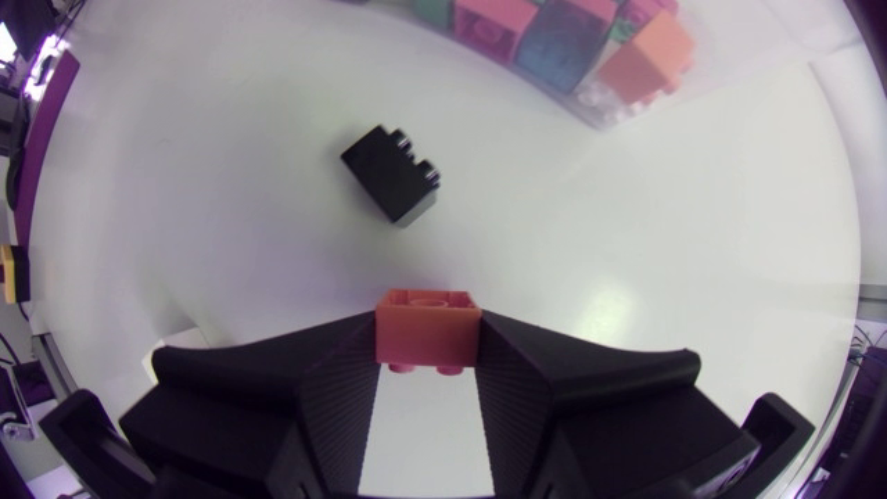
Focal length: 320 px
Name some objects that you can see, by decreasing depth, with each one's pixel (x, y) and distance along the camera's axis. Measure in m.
1. pink toy brick: [495, 28], 0.110 m
2. black toy brick: [384, 162], 0.106 m
3. blue toy brick: [564, 40], 0.098 m
4. pink toy brick: [413, 327], 0.091 m

